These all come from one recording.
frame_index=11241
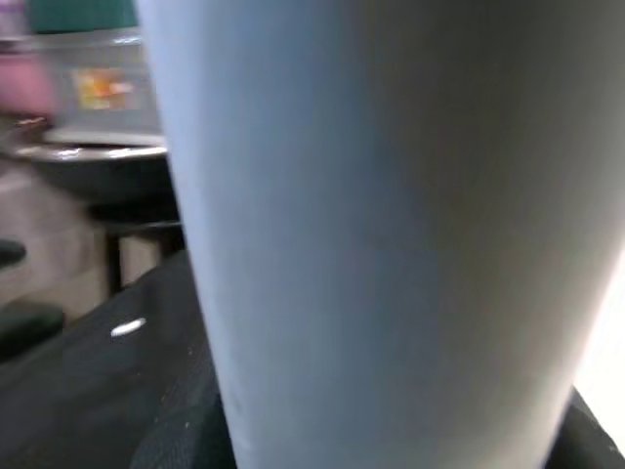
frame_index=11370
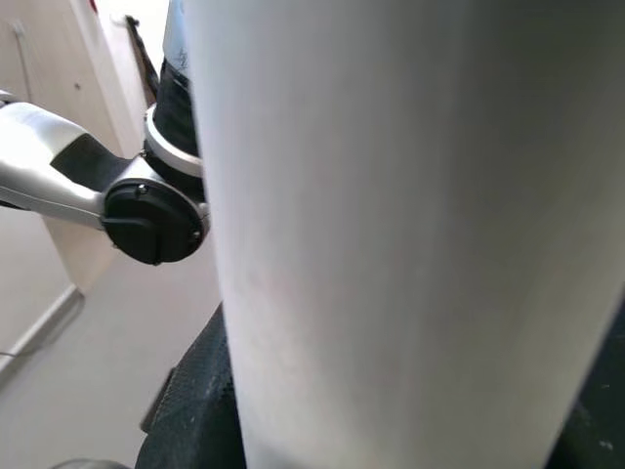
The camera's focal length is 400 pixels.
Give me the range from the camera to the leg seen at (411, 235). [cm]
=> around 4.7 cm
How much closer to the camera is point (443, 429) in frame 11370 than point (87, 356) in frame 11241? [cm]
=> 21.2 cm
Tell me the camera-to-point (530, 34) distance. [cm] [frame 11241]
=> around 3.8 cm
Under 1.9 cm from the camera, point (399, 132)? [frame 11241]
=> no
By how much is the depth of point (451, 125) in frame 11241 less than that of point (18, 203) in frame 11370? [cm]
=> 23.6 cm
